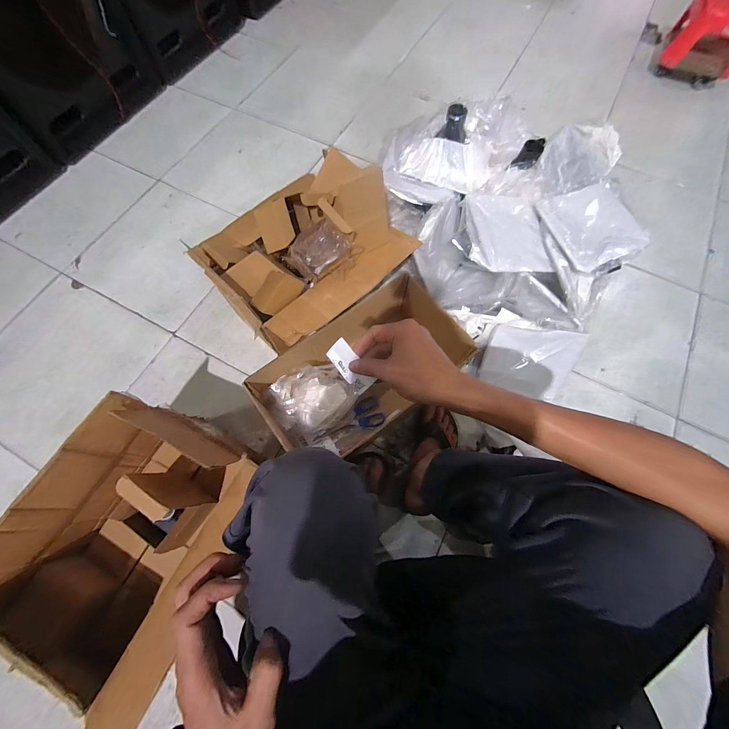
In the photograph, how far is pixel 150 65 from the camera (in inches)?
40.35

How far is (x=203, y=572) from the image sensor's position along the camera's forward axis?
244 mm

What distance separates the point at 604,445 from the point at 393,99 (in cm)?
130.9

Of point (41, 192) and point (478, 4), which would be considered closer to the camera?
point (41, 192)

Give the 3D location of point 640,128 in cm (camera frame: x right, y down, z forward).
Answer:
(93.0, -79.4, 104.6)

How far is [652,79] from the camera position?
44.97 inches

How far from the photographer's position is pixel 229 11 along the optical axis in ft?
3.77

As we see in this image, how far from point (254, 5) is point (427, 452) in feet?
5.86

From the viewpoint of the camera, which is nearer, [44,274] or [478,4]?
[44,274]

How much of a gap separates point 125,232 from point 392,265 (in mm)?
807

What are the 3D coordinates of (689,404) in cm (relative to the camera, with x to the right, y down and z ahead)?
(79.3, 9.8, 75.8)

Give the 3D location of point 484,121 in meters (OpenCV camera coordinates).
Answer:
(0.276, -0.557, 0.712)

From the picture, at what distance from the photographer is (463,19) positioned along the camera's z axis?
1268mm

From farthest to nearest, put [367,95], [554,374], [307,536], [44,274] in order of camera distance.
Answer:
[367,95] > [44,274] > [554,374] > [307,536]

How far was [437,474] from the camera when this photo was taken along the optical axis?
54.4 cm

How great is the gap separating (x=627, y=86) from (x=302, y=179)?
127.3cm

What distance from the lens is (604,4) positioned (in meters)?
1.29

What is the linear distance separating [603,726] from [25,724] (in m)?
0.88

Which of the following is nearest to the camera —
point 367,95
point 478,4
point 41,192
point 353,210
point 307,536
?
point 307,536

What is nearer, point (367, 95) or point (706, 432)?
point (706, 432)

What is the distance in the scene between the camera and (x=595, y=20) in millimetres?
1252

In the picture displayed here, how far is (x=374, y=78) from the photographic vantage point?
112.6 cm

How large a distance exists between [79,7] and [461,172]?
3.787ft
